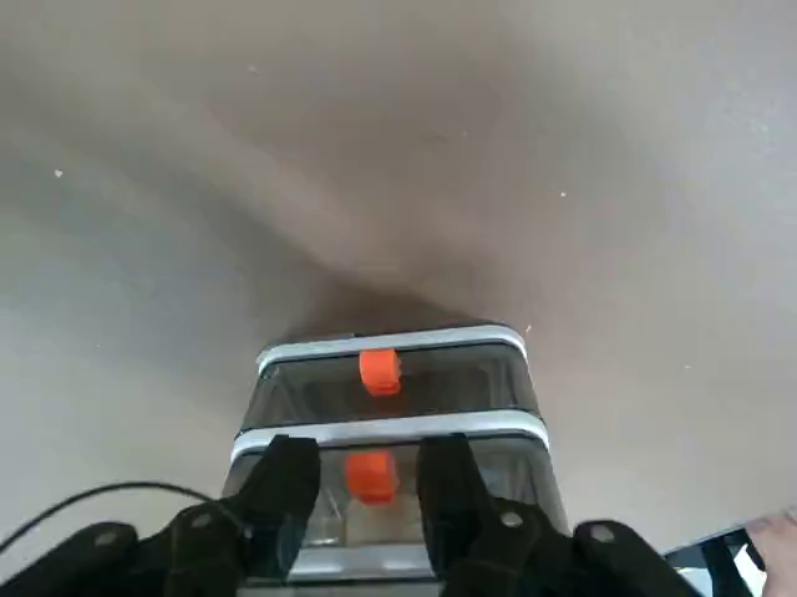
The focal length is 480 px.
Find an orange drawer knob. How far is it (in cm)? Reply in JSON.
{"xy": [370, 475], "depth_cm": 16.1}
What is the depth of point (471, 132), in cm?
16.7
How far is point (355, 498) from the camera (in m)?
0.167
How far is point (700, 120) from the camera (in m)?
0.162
